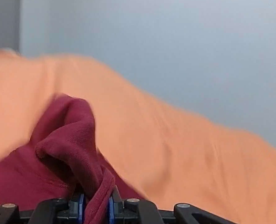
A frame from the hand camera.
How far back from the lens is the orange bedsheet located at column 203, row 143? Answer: 0.447 m
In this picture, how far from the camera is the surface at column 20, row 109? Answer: 0.443 m
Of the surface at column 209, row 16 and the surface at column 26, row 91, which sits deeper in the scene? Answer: the surface at column 209, row 16
